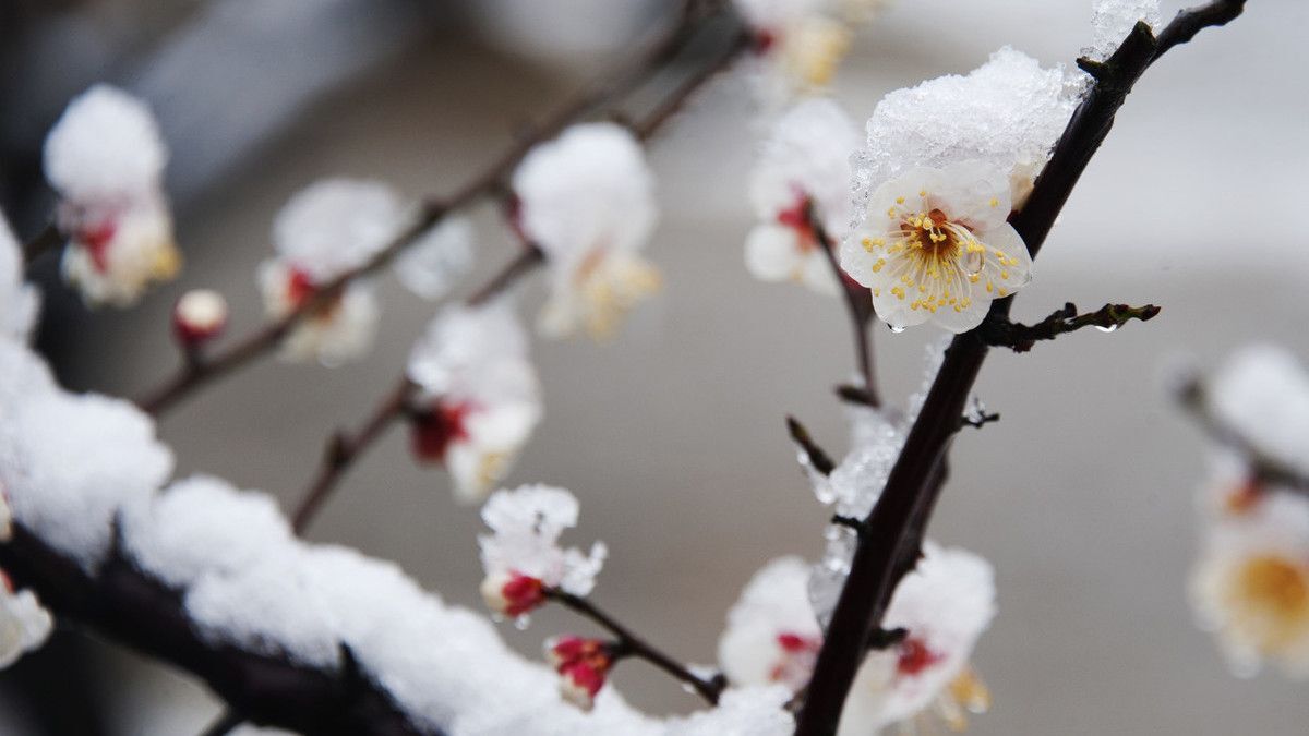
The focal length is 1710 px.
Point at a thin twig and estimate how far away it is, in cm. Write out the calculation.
Position in the image: (639, 646)
Endpoints: (550, 588), (720, 695)
Apparent size = sqrt((720 - 550)**2 + (695 - 588)**2) = 201 px
Real size ~ 2.6 cm
Depth = focal length * real size / apparent size = 1710 * 2.6 / 201 = 22.1 cm
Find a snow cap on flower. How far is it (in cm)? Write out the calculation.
Position in the image: (969, 123)
Endpoints: (856, 157), (1079, 95)
Apparent size = sqrt((1079 - 856)**2 + (157 - 95)**2) = 231 px
Real size ~ 2.6 cm
Depth = focal length * real size / apparent size = 1710 * 2.6 / 231 = 19.2 cm
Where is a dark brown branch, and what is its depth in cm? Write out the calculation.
Position in the image: (852, 310)
Endpoints: (811, 202), (878, 403)
Apparent size = sqrt((878 - 811)**2 + (403 - 202)**2) = 212 px
Real size ~ 3.0 cm
Depth = focal length * real size / apparent size = 1710 * 3.0 / 212 = 24.2 cm
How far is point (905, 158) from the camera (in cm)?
19.2
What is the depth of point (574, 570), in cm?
22.9
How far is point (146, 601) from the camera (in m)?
0.23
